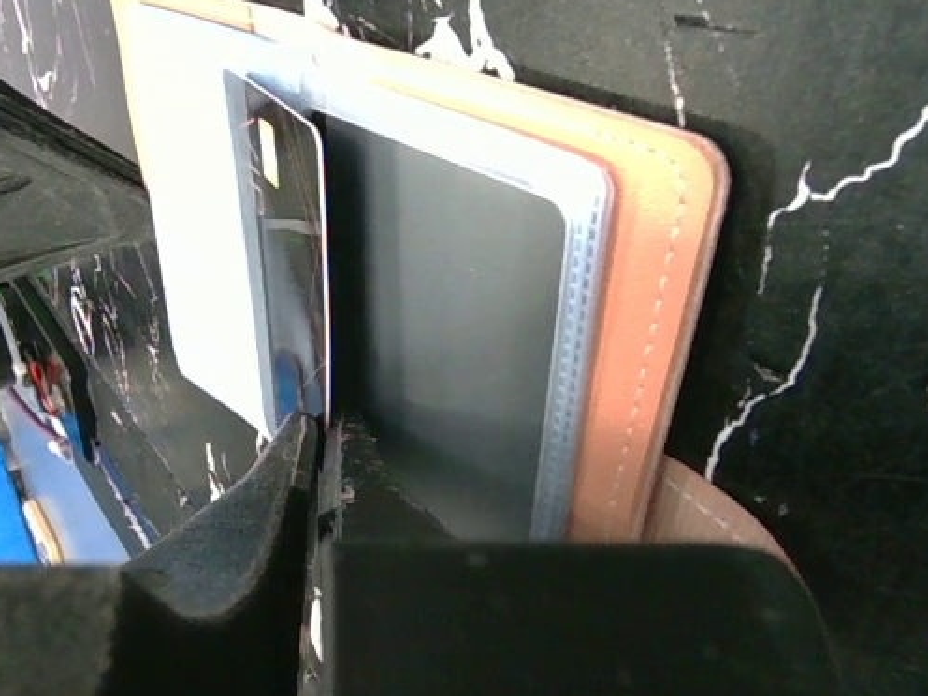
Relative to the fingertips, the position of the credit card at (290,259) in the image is higher.
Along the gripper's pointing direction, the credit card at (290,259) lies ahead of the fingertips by 3.0 cm.
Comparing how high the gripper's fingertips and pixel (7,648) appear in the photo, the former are higher.
